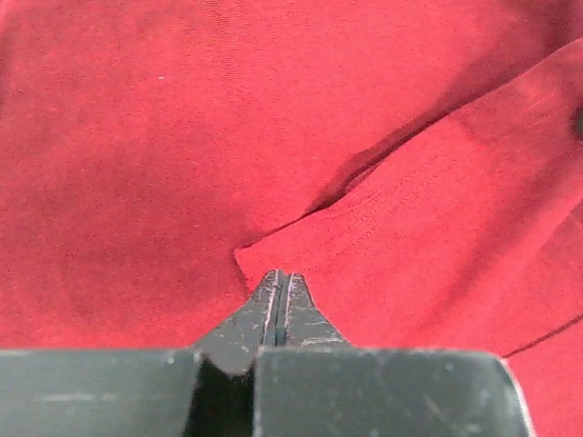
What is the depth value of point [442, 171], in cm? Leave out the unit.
20.3
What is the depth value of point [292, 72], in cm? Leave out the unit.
18.2
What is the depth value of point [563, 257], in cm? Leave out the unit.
22.7
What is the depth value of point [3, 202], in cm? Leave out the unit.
17.4
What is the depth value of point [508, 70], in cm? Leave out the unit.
19.9
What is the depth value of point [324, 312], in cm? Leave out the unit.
21.0
